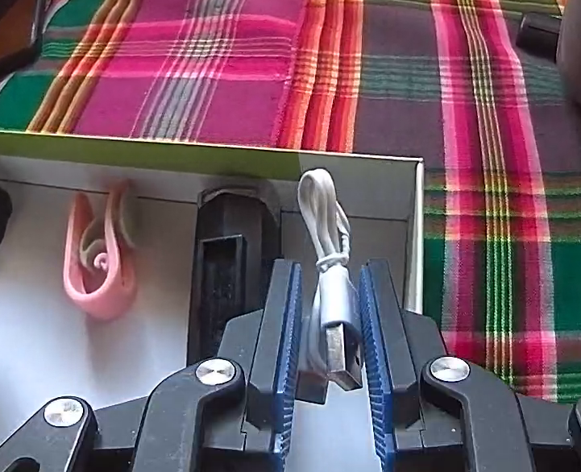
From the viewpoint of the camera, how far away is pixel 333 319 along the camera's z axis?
0.352 feet

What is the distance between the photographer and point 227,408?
0.267ft

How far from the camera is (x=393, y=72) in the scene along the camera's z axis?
210 mm

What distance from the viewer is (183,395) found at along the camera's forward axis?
0.080 m

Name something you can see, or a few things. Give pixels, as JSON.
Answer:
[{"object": "white USB cable", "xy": [329, 247]}]

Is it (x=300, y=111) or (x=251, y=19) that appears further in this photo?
(x=251, y=19)

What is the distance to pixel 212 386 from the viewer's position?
82 mm

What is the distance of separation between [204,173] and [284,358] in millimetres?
90

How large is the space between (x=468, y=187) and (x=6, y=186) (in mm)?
197

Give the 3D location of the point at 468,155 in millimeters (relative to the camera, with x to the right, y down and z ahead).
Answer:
(70, -30, 183)

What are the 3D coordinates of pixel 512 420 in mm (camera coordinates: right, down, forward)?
(33, 30, 68)

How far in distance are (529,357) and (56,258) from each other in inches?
6.83

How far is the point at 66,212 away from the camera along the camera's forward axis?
7.46 inches

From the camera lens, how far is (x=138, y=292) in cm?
17.0

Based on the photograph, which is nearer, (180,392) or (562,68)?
(180,392)

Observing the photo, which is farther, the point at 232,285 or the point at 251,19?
the point at 251,19

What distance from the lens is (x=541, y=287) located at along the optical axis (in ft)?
0.506

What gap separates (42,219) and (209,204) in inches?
3.27
